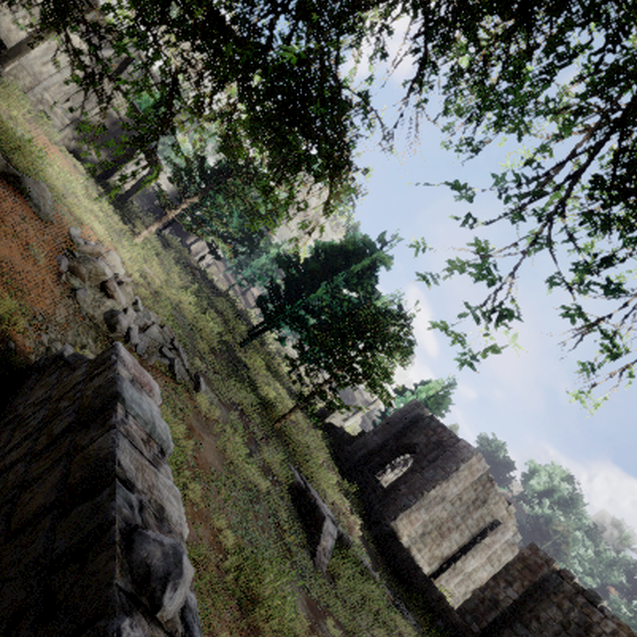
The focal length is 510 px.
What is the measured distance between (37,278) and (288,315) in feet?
68.4

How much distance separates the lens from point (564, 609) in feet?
69.3

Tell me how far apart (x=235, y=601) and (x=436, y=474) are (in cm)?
2023

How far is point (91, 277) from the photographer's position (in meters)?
12.2

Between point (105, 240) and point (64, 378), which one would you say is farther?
point (105, 240)

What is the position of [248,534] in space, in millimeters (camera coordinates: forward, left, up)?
(11690, 1629, -4846)

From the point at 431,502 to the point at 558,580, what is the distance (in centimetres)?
649

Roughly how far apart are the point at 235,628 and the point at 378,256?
2445cm

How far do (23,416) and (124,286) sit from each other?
807 cm

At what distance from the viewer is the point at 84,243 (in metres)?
13.7

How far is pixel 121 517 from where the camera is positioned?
2777 mm

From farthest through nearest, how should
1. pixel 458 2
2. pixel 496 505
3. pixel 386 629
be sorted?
pixel 496 505, pixel 386 629, pixel 458 2

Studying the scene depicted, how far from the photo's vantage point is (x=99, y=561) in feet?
8.09

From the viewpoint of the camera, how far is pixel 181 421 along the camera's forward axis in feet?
40.3

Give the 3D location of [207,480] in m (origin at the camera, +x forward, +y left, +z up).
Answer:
(11.35, 2.52, -3.59)

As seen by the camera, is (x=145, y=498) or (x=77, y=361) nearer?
(x=145, y=498)

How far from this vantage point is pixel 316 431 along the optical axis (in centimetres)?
3019

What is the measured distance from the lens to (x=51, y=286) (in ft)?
33.5

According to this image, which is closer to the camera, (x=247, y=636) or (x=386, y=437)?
(x=247, y=636)

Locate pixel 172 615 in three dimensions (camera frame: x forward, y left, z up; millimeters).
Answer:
(2547, 735, -1468)

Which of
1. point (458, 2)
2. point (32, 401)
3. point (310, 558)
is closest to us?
point (458, 2)

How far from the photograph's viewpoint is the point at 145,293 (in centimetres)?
1692

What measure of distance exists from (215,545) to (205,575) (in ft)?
4.31
